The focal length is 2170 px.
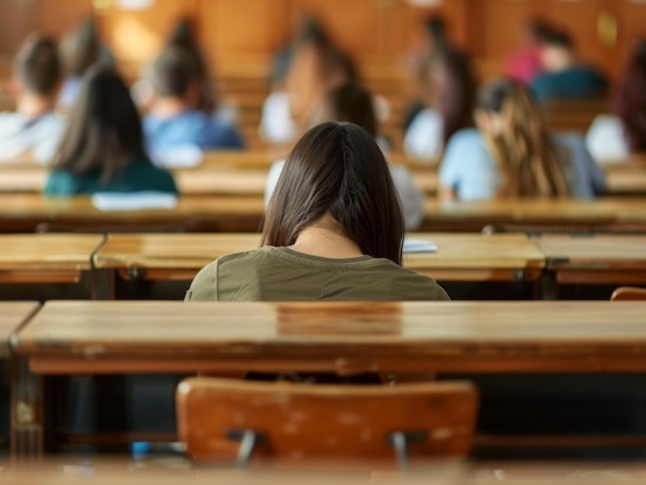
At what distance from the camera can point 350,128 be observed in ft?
15.3

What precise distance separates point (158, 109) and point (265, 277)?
7.51 meters

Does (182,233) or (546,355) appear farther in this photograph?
(182,233)

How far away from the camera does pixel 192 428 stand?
362cm

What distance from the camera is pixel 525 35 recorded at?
20.9m

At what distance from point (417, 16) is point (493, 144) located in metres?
12.3

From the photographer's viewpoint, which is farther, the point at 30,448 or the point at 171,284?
the point at 171,284

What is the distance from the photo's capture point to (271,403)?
3508 mm

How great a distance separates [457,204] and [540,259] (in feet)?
7.76

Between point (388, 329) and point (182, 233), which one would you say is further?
point (182, 233)

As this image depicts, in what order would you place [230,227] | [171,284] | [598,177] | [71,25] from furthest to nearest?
[71,25] > [598,177] > [230,227] > [171,284]

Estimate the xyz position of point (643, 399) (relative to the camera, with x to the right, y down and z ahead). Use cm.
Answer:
(79, 39, 540)

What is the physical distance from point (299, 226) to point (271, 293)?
0.18 m

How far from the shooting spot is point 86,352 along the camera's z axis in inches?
158

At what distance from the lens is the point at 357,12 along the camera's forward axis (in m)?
21.2

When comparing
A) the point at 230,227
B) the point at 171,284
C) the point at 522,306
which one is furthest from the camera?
the point at 230,227

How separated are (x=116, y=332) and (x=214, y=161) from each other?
6.85 metres

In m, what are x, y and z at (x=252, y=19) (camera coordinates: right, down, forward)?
(-0.68, -2.17, 21.11)

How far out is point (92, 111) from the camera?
796cm

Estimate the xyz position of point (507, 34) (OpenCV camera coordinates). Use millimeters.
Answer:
(1814, -2049, 21421)

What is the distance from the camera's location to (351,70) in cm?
1339

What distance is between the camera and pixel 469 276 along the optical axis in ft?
19.1

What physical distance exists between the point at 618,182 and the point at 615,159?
48.3 inches
